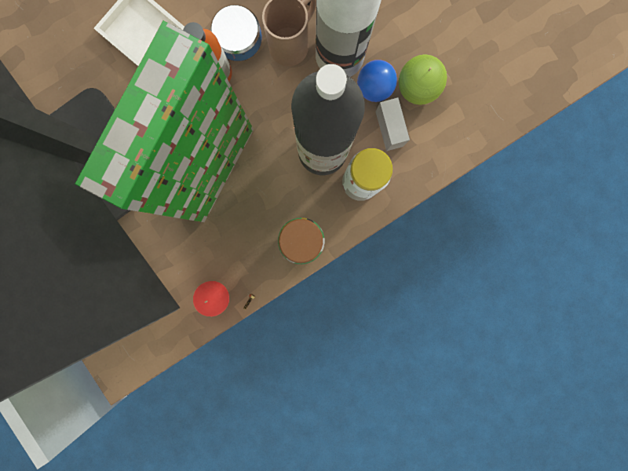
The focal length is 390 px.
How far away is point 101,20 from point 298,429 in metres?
1.309

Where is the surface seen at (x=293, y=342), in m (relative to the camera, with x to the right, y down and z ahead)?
(-0.071, 0.380, 1.382)

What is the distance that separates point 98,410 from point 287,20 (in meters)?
0.779

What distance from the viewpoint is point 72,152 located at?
1.900ft

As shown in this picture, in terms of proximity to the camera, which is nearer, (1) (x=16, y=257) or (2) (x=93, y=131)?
(1) (x=16, y=257)

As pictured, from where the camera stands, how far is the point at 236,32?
66.5 cm

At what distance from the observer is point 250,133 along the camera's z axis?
68.9 cm

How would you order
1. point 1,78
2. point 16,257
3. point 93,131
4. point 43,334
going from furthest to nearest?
point 93,131, point 1,78, point 16,257, point 43,334

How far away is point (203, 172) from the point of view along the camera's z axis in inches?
22.22

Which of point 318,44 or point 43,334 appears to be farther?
point 318,44

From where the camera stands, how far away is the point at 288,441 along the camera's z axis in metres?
1.378

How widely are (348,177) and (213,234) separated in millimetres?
269

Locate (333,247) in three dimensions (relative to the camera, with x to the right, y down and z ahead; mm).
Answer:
(34, 22, 696)

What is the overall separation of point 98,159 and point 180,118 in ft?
0.302

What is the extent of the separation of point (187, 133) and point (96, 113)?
0.350m

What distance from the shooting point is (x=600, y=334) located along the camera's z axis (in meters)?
1.389

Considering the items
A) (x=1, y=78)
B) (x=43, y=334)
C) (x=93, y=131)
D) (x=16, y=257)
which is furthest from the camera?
(x=93, y=131)

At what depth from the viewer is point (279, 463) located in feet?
4.517

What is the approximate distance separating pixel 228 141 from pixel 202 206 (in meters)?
0.117

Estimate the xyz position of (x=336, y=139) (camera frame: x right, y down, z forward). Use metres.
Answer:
(0.026, -0.114, 0.461)

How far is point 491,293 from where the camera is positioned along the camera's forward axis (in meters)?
1.388

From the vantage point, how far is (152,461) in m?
1.374
